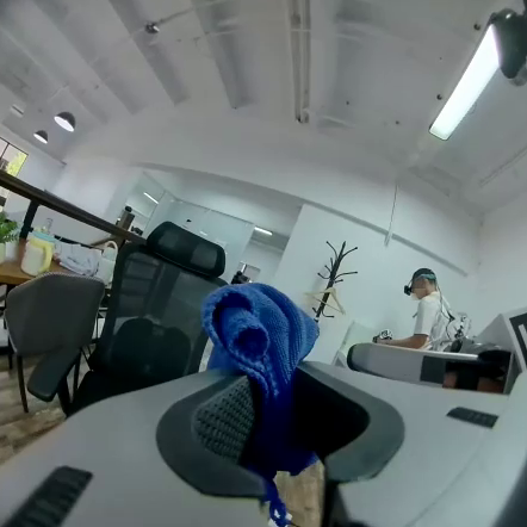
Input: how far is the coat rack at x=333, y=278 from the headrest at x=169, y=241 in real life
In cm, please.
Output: 133.9 centimetres.
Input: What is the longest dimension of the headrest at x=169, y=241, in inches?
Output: 13.3 inches.
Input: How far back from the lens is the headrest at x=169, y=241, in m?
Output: 0.702 metres.
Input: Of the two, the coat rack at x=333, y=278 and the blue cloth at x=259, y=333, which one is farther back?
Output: The coat rack.
